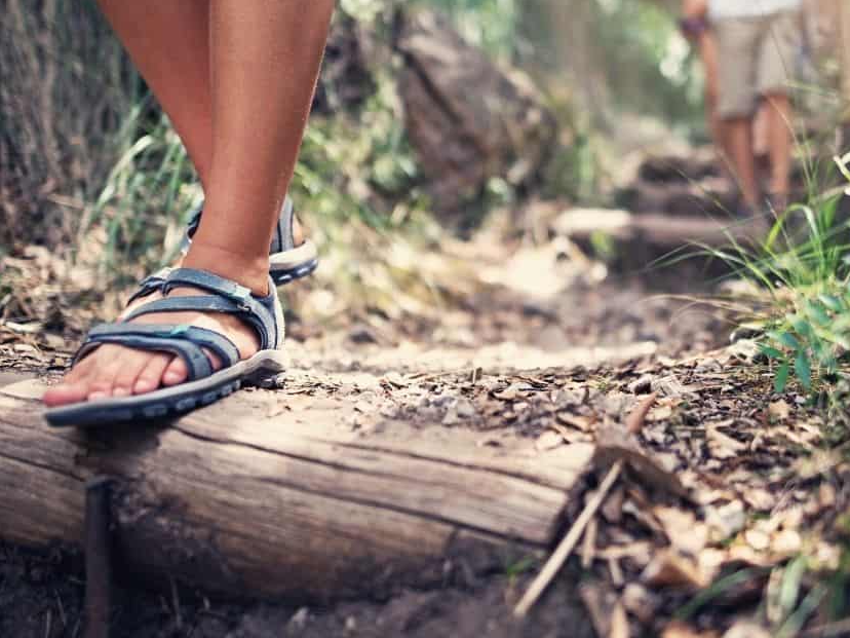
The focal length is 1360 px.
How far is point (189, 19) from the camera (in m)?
2.534
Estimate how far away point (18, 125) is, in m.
3.554
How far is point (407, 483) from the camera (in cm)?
216.4
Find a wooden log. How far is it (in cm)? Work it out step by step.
Position in the image: (652, 228)
Opposite edges: (553, 221), (754, 233)
Apparent span = sqrt((754 - 553)^2 + (233 - 221)^2) = 201 px
Physical span ≈ 73.4 cm
Depth = focal length * physical span / apparent span = 1360 * 73.4 / 201 = 496.6 cm
